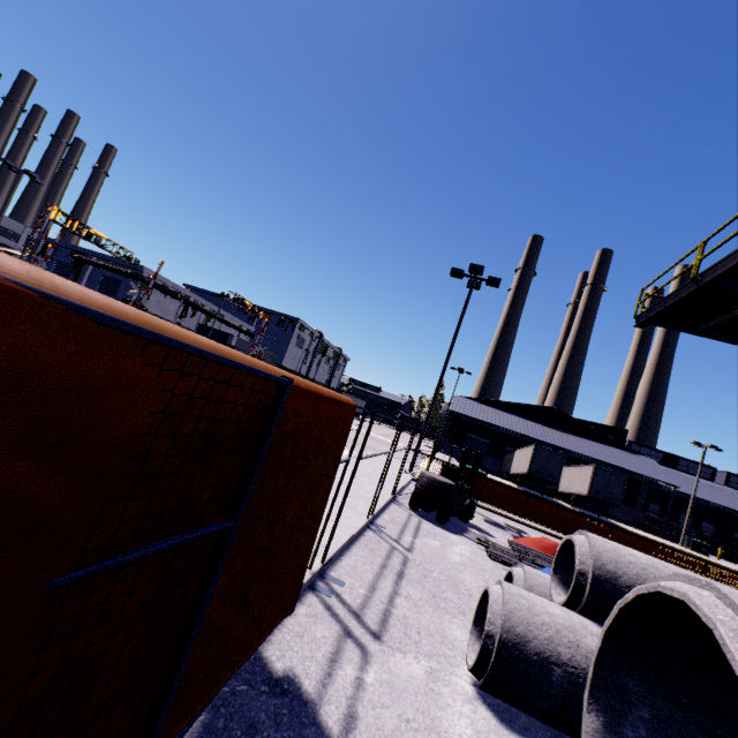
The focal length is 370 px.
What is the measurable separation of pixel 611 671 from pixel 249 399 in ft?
12.4

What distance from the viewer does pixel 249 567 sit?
84.6 inches

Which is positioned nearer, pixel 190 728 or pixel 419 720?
pixel 190 728

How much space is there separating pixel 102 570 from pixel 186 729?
202 cm

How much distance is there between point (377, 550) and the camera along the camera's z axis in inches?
256

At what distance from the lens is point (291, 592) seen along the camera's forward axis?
3166 mm

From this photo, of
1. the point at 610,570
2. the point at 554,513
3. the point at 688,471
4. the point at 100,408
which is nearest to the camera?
the point at 100,408

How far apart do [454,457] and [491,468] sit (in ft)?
15.7

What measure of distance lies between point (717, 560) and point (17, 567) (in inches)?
1882

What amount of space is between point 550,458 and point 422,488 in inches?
1046

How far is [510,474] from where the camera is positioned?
41.3 metres

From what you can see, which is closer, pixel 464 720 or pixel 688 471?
pixel 464 720

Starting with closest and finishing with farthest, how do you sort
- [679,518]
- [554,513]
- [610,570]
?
[610,570] < [554,513] < [679,518]

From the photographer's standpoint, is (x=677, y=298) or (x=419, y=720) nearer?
(x=419, y=720)

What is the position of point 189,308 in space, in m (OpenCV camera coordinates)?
(-30.93, -10.44, 63.66)

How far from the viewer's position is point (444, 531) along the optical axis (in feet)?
31.3

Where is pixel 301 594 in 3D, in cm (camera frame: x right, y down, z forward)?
(-78, 262, 429)

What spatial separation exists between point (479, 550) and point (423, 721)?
6.35m

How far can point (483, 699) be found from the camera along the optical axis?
3.61m

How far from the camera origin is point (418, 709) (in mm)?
3170

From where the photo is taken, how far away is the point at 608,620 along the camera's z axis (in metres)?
3.08

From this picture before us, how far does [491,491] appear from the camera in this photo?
1625cm

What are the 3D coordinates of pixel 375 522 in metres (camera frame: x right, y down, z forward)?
(0.14, 3.36, 8.05)
